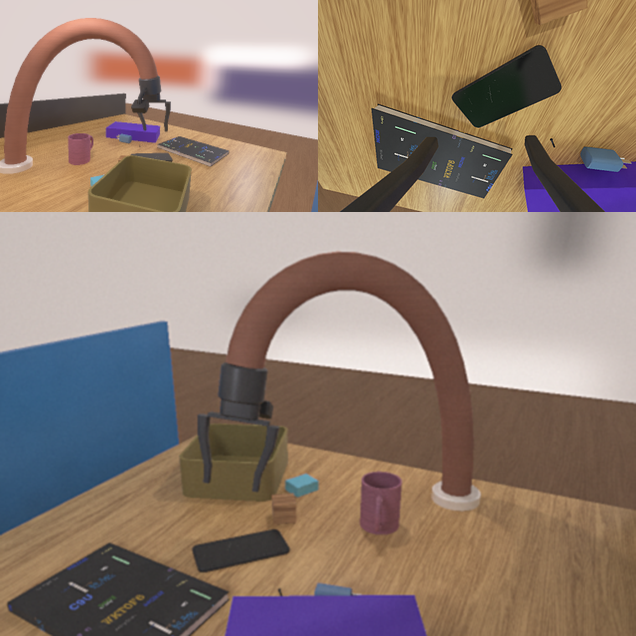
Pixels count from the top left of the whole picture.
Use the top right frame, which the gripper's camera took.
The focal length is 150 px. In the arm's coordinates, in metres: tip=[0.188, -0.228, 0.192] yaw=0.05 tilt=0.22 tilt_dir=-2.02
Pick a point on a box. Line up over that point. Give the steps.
Box: at (611, 187)
Where the gripper would land: (493, 88)
Gap right in the image ≈ 0.188 m
Gap up in the image ≈ -0.147 m
Image right, in the arm's axes = (cos(yaw), sin(yaw)) = (cos(0.05), sin(0.05)) = (0.999, 0.050)
Image up, in the arm's axes = (-sin(yaw), cos(yaw)) = (-0.050, 0.999)
Move = gap right * image right + gap up * image up = 0.188 * (0.999, 0.050) + (-0.147) * (-0.050, 0.999) = (0.195, -0.137) m
Target = tip + move = (0.188, -0.228) + (0.195, -0.137) = (0.383, -0.365) m
Length of the move = sqrt(0.195^2 + (-0.137)^2) = 0.238 m
Already lined up (within 0.02 m)? 0.238 >= 0.02, so no
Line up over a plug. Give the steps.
Plug: at (602, 159)
Where the gripper would land: (493, 88)
Gap right in the image ≈ 0.170 m
Gap up in the image ≈ -0.105 m
Image right, in the arm's axes = (cos(yaw), sin(yaw)) = (cos(0.05), sin(0.05)) = (0.999, 0.050)
Image up, in the arm's axes = (-sin(yaw), cos(yaw)) = (-0.050, 0.999)
Move = gap right * image right + gap up * image up = 0.170 * (0.999, 0.050) + (-0.105) * (-0.050, 0.999) = (0.175, -0.096) m
Target = tip + move = (0.188, -0.228) + (0.175, -0.096) = (0.363, -0.324) m
Length of the move = sqrt(0.175^2 + (-0.096)^2) = 0.200 m
Already lined up (within 0.02 m)? 0.200 >= 0.02, so no
